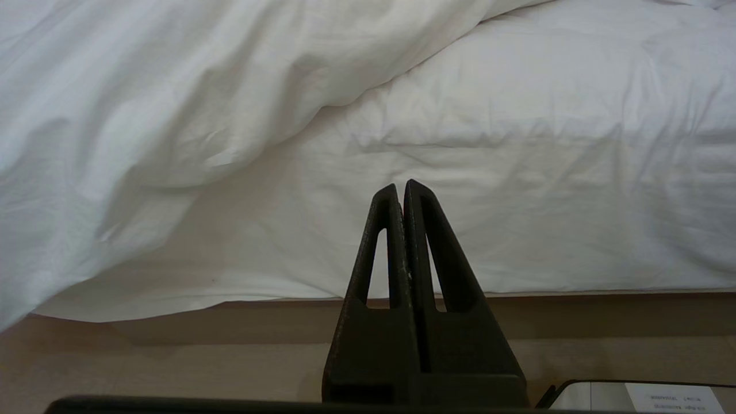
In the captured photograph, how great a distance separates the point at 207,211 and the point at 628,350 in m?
0.798

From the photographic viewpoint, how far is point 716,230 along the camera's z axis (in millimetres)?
407

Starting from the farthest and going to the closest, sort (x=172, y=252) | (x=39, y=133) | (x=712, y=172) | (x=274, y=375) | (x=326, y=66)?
(x=274, y=375)
(x=172, y=252)
(x=712, y=172)
(x=326, y=66)
(x=39, y=133)

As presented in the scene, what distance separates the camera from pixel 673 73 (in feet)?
1.183

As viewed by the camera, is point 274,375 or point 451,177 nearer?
point 451,177

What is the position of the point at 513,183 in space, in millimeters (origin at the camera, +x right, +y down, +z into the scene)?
(148, -30, 381)

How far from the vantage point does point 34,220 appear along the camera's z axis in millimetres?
257

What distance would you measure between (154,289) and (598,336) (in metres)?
0.778

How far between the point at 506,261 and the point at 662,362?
0.526 metres

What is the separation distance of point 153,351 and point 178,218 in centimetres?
59.1

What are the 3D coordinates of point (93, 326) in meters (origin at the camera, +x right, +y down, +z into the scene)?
(-0.591, 0.245, 0.792)

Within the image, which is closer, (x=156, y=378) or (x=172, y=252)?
(x=172, y=252)

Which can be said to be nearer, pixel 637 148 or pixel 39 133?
pixel 39 133

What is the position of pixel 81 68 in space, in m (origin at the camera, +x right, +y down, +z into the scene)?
(-0.186, -0.093, 0.238)

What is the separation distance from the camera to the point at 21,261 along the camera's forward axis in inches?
10.75

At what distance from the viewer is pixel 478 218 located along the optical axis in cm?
40.9

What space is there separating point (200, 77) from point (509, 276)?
0.397 metres

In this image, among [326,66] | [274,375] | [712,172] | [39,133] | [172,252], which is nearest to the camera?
[39,133]

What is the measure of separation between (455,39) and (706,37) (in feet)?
0.893

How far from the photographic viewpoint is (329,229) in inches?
16.17

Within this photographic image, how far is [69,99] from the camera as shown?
23.0 centimetres

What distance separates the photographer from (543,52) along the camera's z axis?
15.02 inches

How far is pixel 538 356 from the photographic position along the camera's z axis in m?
0.724
